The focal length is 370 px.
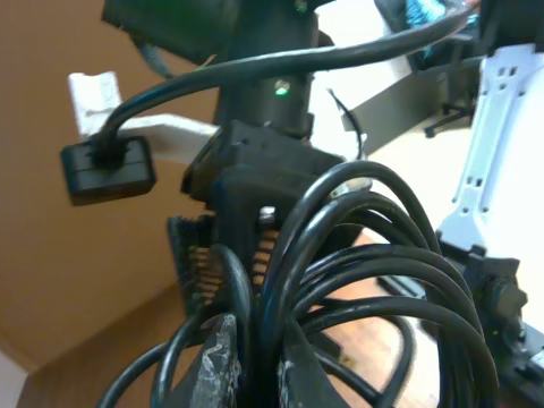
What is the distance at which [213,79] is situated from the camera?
0.133m

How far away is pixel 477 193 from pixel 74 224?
2.465ft

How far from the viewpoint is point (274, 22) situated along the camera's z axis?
20.5 cm

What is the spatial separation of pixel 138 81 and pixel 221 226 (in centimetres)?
68.1

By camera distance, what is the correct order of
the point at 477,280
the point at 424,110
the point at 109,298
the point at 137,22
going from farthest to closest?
the point at 424,110 → the point at 109,298 → the point at 477,280 → the point at 137,22

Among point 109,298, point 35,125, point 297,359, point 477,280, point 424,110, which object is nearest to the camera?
point 297,359

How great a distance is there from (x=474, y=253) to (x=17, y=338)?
0.933m

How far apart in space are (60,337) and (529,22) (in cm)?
100.6

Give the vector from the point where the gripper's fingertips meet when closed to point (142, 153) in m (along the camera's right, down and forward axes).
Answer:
(-0.059, -0.058, 0.079)

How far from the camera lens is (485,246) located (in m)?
0.357

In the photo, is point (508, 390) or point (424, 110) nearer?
point (508, 390)

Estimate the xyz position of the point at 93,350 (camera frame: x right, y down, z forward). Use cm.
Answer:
(-39.8, 32.7, 80.7)

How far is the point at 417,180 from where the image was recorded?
2.284 meters

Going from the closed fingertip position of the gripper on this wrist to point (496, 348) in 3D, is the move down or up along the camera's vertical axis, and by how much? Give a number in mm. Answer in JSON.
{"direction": "down", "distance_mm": 127}

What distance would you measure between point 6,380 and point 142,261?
371mm

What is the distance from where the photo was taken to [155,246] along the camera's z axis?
85.0cm

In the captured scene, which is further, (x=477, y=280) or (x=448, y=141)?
(x=448, y=141)

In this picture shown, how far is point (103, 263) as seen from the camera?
82.3 cm

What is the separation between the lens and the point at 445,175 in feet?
7.206

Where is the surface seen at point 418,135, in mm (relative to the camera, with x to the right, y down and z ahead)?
(1088, -509, 2746)

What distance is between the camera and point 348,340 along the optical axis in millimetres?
550

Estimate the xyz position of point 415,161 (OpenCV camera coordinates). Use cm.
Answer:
(95.6, -28.4, 247.1)

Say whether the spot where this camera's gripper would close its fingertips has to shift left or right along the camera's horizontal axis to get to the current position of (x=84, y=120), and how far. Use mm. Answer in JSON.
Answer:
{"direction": "left", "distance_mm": 82}

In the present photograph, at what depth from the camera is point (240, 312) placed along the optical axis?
0.089 meters

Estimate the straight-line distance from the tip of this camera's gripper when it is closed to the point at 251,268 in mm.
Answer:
48

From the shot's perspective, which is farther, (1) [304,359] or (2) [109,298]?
(2) [109,298]

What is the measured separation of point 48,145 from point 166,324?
433 mm
